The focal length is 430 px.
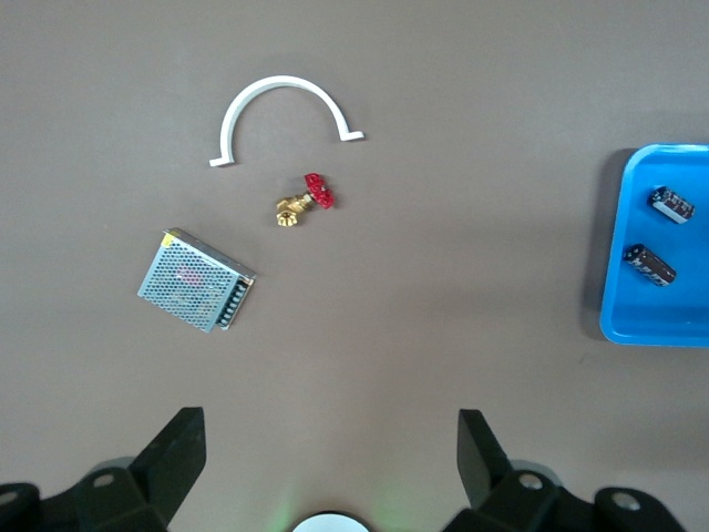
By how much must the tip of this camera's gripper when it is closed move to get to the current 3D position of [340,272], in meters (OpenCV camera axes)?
(-0.014, -0.060, 0.439)

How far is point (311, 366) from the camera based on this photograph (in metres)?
0.64

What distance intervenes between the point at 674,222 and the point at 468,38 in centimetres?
35.8

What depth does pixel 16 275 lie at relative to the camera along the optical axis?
61.7cm

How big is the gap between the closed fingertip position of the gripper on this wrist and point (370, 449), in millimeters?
544

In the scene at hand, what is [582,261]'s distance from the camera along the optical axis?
1.936ft

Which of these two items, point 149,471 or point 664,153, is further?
point 664,153

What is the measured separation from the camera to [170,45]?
54.4 cm

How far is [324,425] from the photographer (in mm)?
656

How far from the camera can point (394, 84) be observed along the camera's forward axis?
547 millimetres

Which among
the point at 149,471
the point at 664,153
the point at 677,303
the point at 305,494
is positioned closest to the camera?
the point at 149,471

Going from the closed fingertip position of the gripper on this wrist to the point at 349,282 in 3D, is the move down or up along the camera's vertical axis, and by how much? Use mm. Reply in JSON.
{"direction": "up", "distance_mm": 46}

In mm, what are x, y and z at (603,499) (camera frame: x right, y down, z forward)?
(56, 52, 97)

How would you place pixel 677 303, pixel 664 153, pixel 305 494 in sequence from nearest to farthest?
pixel 664 153 → pixel 677 303 → pixel 305 494

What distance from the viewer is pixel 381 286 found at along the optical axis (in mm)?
606

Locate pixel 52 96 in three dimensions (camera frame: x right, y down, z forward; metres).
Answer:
(-0.403, -0.229, 0.561)

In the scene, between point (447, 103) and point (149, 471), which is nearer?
point (149, 471)

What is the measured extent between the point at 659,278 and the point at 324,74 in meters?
0.51

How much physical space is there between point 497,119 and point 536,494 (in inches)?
21.06

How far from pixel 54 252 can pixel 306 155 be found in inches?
15.26

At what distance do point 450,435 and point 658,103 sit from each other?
0.54 m

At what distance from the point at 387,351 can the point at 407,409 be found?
98 millimetres

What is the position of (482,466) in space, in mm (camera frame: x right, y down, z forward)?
(35, 54, 119)

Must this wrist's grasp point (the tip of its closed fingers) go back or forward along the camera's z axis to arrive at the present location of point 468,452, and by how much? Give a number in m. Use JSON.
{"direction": "back", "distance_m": 0.027}

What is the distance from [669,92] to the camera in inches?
21.21

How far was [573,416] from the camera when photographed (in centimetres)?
64.2

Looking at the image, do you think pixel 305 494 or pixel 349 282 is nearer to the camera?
pixel 349 282
